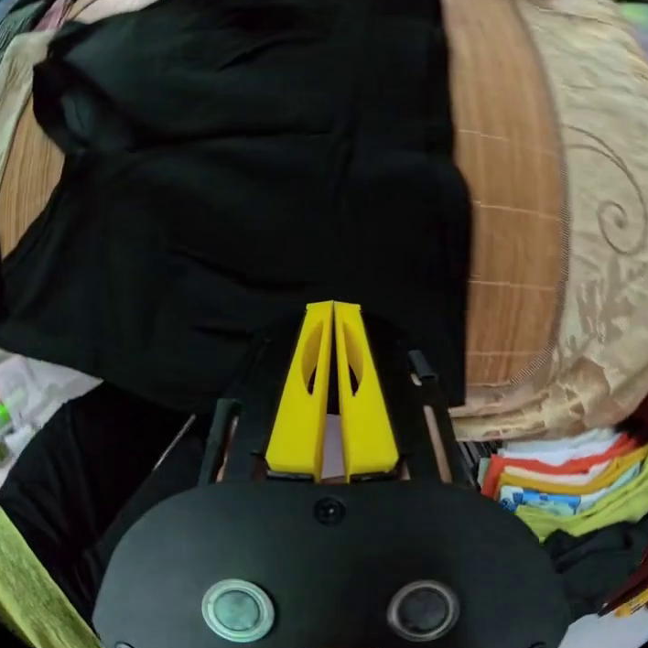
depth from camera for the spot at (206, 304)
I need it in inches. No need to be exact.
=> 10 in
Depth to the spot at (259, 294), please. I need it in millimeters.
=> 257 mm
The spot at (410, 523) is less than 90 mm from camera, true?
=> yes
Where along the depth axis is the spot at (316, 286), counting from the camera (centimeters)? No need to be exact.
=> 24 cm
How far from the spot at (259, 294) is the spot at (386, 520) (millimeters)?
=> 240 mm
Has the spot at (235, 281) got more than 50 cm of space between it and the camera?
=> no
